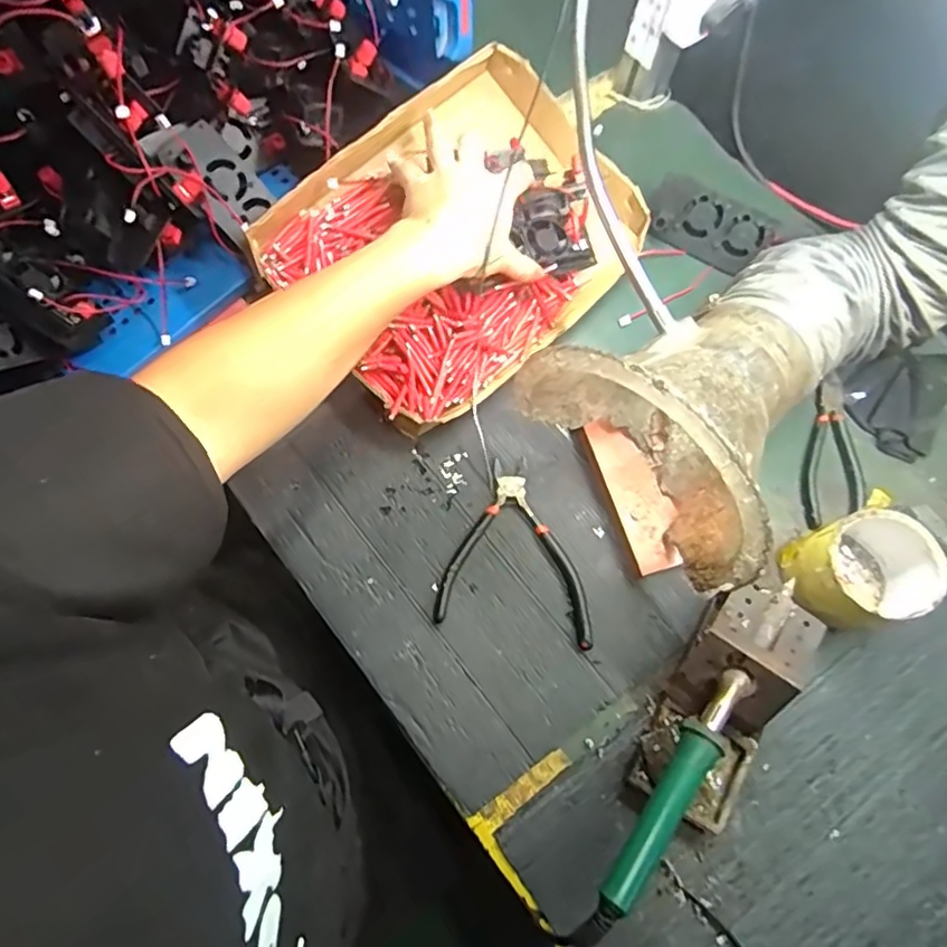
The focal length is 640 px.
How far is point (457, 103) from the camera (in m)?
0.538
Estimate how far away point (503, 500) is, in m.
0.524
